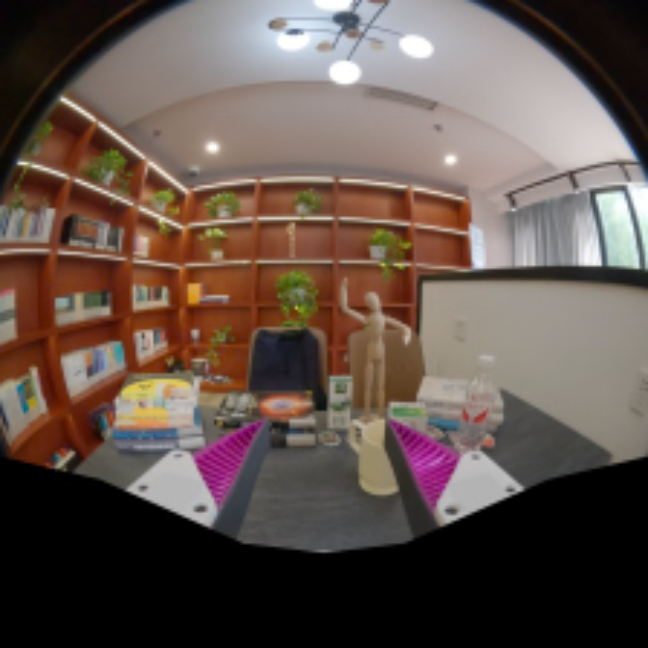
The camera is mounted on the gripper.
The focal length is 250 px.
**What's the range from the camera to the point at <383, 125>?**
Approximately 151.8 centimeters.

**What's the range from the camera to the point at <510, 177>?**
Approximately 181.0 centimeters.

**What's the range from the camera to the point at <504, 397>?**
Approximately 64.9 centimeters.

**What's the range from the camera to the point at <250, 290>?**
Approximately 241.8 centimeters.

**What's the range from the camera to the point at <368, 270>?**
Approximately 257.7 centimeters.

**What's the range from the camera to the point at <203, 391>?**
Approximately 255.3 centimeters.

